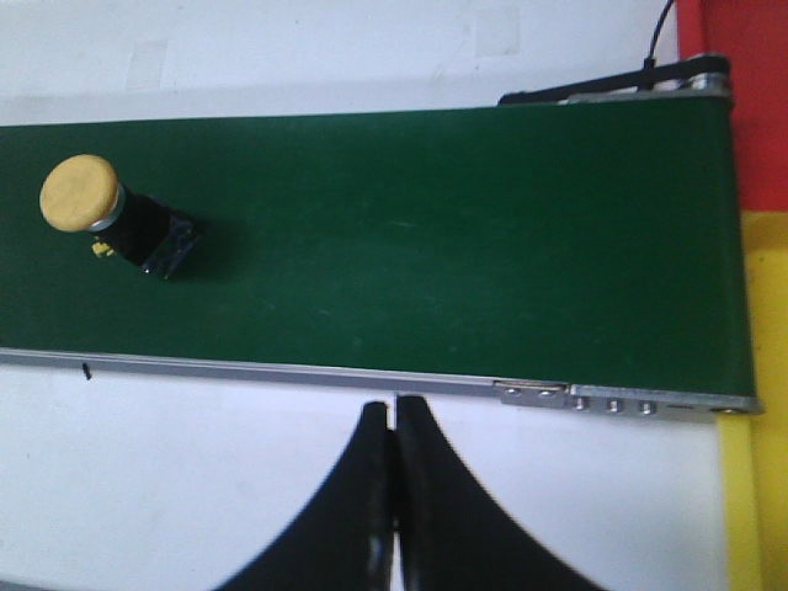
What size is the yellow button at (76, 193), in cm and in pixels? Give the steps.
Physical span ≈ 3.9 cm
Endpoints: (42, 213), (113, 172)
Apparent span = sqrt((113 - 42)^2 + (213 - 172)^2) = 82 px
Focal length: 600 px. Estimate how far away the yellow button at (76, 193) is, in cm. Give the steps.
Depth = focal length * physical span / apparent span = 600 * 3.9 / 82 = 28.5 cm
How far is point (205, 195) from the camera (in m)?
0.35
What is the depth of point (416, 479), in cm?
8.6
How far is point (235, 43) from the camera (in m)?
0.48
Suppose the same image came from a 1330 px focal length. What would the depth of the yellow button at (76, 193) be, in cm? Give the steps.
Depth = focal length * physical span / apparent span = 1330 * 3.9 / 82 = 63.3 cm
